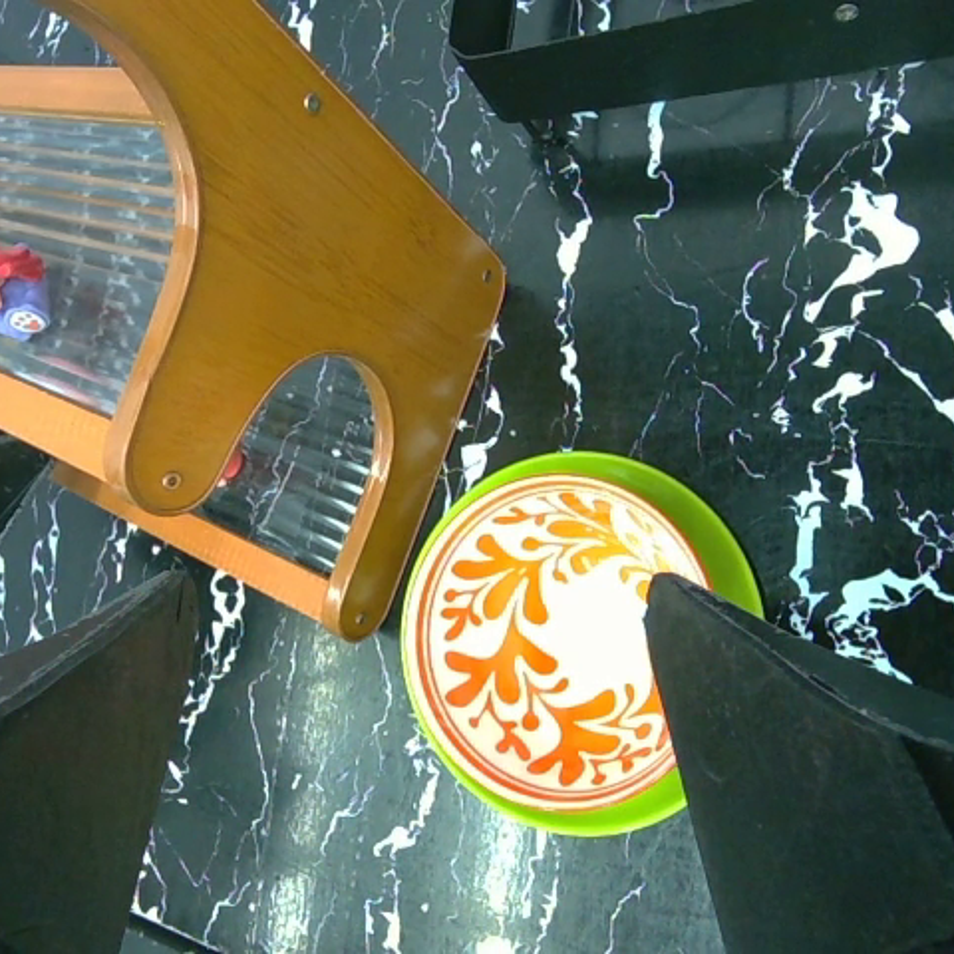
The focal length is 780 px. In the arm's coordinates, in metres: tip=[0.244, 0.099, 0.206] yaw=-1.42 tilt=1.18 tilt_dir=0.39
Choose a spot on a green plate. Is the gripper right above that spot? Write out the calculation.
Green plate: at (722, 557)
Where the gripper would land: (660, 637)
Gap right in the picture ≈ 0.029 m
Gap up in the picture ≈ 0.027 m
Picture right, in the arm's axes = (cos(yaw), sin(yaw)) = (cos(-1.42), sin(-1.42)) = (0.150, -0.989)
Picture up, in the arm's axes = (-sin(yaw), cos(yaw)) = (0.989, 0.150)
Move = gap right × picture right + gap up × picture up = 0.029 × (0.150, -0.989) + 0.027 × (0.989, 0.150) = (0.031, -0.025) m
New position = tip + move = (0.244, 0.099) + (0.031, -0.025) = (0.275, 0.074) m
Length of the move = √(0.031² + (-0.025)²) = 0.040 m
Lined up (within 0.02 m)? 0.040 ≥ 0.02, so no
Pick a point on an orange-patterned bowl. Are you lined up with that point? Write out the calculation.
Orange-patterned bowl: at (535, 704)
Where the gripper would land: (660, 637)
Gap right in the picture ≈ -0.045 m
Gap up in the picture ≈ -0.025 m
Picture right, in the arm's axes = (cos(yaw), sin(yaw)) = (cos(-1.42), sin(-1.42)) = (0.150, -0.989)
Picture up, in the arm's axes = (-sin(yaw), cos(yaw)) = (0.989, 0.150)
Move = gap right × picture right + gap up × picture up = -0.045 × (0.150, -0.989) + (-0.025) × (0.989, 0.150) = (-0.031, 0.041) m
New position = tip + move = (0.244, 0.099) + (-0.031, 0.041) = (0.213, 0.140) m
Length of the move = √((-0.031)² + 0.041²) = 0.051 m
Lined up (within 0.02 m)? 0.051 ≥ 0.02, so no
